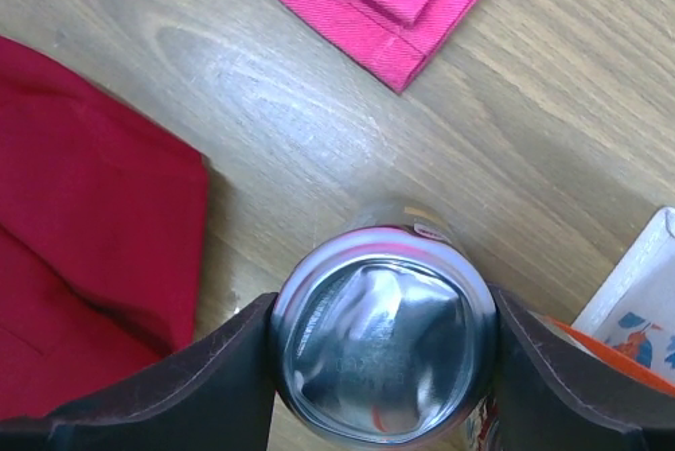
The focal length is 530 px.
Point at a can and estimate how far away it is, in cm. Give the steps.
Location: (383, 317)
Edge pixels: (285, 401), (478, 272)
Apparent size = sqrt((478 - 285)**2 + (401 - 272)**2) = 232 px
Actual size ~ 5.4 cm
Depth = focal length * actual size / apparent size = 530 * 5.4 / 232 = 12.3 cm
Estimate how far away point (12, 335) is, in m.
0.221
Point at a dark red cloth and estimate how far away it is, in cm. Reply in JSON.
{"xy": [90, 198], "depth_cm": 23.8}
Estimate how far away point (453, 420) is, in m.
0.124
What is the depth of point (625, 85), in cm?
26.9
